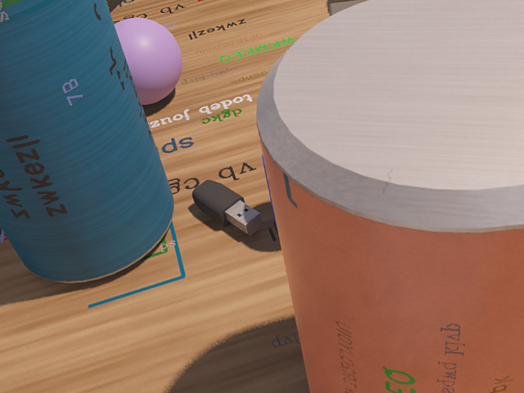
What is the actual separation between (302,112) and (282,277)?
0.406 ft

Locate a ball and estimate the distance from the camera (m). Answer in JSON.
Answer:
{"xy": [150, 57], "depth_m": 0.297}

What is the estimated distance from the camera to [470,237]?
0.306 feet

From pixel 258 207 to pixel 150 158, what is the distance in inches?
1.99

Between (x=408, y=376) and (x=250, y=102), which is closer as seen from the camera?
(x=408, y=376)

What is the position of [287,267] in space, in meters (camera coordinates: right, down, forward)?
(0.006, 0.016, 0.138)

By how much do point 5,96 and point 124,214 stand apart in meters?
0.06

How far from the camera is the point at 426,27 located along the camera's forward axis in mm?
127

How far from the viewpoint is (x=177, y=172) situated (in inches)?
11.10

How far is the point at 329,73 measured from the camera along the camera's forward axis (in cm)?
12.1

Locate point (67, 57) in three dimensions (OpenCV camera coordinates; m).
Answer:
(-0.057, -0.041, 0.184)

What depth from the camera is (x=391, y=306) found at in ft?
0.36

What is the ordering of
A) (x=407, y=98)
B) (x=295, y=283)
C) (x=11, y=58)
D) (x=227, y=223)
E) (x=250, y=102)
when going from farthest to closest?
1. (x=250, y=102)
2. (x=227, y=223)
3. (x=11, y=58)
4. (x=295, y=283)
5. (x=407, y=98)

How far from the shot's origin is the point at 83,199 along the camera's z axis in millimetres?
212

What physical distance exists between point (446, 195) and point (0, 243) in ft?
0.73

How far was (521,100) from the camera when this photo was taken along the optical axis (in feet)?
0.35

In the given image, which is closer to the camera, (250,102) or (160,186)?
(160,186)

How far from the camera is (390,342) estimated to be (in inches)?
4.65
